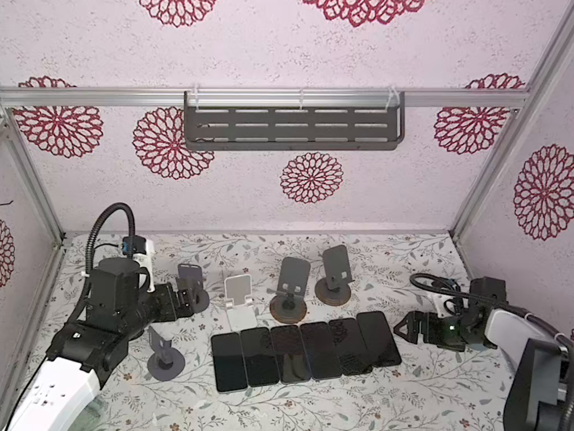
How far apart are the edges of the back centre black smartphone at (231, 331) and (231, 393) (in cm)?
14.9
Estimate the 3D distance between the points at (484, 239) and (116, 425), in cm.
107.1
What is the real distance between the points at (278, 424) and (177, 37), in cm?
82.6
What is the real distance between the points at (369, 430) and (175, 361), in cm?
44.7
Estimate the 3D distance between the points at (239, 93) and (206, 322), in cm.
53.8
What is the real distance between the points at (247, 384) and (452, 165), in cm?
78.6
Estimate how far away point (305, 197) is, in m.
1.207
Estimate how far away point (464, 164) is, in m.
1.118
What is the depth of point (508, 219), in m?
1.067
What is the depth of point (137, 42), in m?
0.875
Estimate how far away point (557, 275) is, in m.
0.908
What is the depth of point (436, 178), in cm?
114.7
